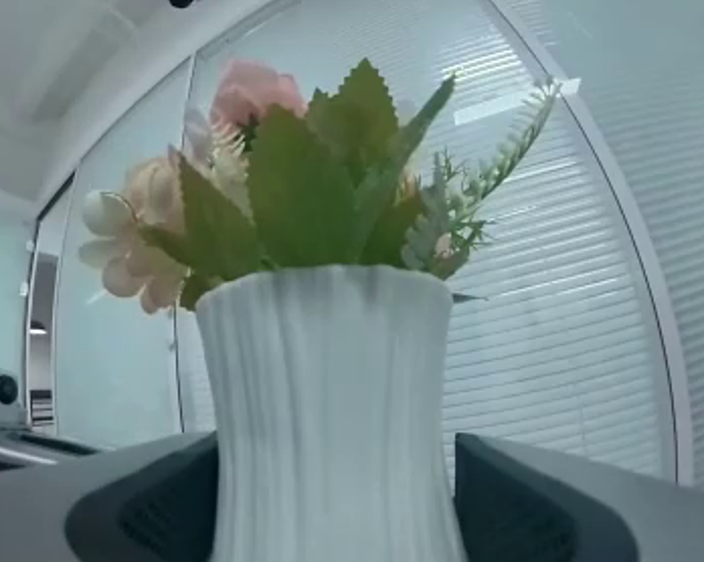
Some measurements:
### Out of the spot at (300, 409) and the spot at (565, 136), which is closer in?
spot at (300, 409)

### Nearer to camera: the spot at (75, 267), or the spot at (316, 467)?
spot at (316, 467)

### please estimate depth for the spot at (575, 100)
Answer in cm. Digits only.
52.1

